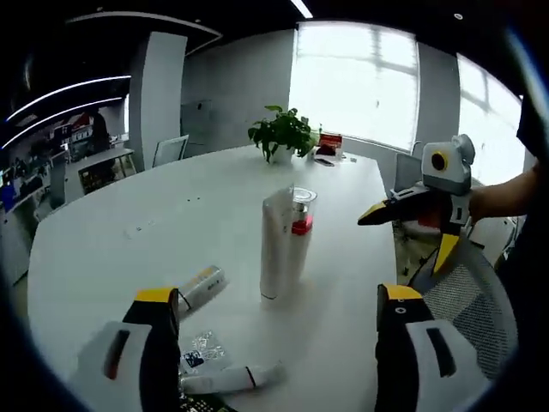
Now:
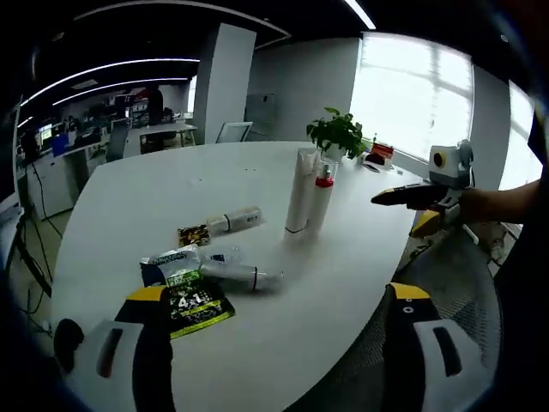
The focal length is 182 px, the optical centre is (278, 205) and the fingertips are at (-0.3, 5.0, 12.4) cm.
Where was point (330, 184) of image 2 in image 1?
[309, 228]
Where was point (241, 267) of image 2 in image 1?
[228, 372]
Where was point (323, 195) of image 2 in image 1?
[302, 242]
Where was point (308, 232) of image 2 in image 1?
[288, 284]
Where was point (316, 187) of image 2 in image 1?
[292, 236]
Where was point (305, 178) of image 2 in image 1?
[280, 235]
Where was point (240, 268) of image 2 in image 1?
[228, 373]
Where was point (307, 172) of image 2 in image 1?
[281, 227]
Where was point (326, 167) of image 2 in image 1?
[301, 207]
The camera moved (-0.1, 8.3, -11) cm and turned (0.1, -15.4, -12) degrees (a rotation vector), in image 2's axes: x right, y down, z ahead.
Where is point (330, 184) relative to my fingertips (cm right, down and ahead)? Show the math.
Same point in image 1: (309, 228)
Lens distortion: small
Without the rotation = (309, 228) rotated by (-0.1, 15.4, 12) degrees = (357, 242)
Parallax in y = 242 - 184 = 58 px
Pixels from centre = 242 - 205 = 37 px
Depth = (focal length * move down - pixels from centre * move ahead) / parallax = (182 * 8.3 - 37 * (-11)) / 58 = (1510.6 - (-407)) / 58 = 1917.6 / 58 = 33.1 cm
Right of the camera: about 9.8 cm
Down from the camera: about -3.8 cm
Offset = (right, down, depth) - fingertips = (9.8, -3.8, 33.1) - (-0.3, 5.0, 12.4) = (10.1, -8.8, 20.7) cm
Would the fingertips close on that exact spot? no
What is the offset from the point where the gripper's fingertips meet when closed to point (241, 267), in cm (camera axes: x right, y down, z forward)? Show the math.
Same point in image 1: (228, 372)
Lens distortion: too large to triangulate
Depth by eye: about 25.0 cm
Right of the camera: about -5.4 cm
Down from the camera: about 9.0 cm
Offset = (right, down, depth) - fingertips = (-5.4, 9.0, 25.0) - (-0.3, 5.0, 12.4) = (-5.1, 4.0, 12.6) cm
Would the fingertips close on that exact spot? no
